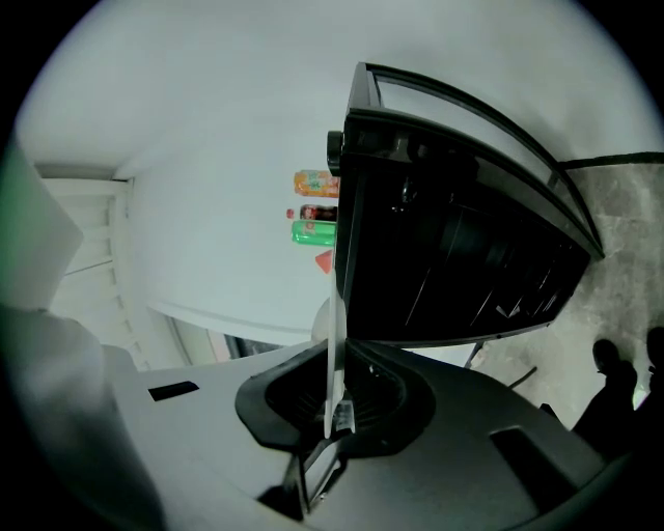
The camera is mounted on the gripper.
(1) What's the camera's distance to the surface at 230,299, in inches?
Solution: 27.1 in, roughly.
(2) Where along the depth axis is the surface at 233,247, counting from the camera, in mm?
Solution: Somewhere near 597 mm.
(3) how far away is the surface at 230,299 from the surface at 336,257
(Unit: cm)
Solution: Approximately 72.9 cm.
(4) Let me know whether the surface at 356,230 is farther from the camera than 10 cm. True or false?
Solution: True.
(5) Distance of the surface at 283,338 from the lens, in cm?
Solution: About 73.5 cm.
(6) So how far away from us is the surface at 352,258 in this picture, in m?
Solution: The surface at 352,258 sits about 0.230 m away.
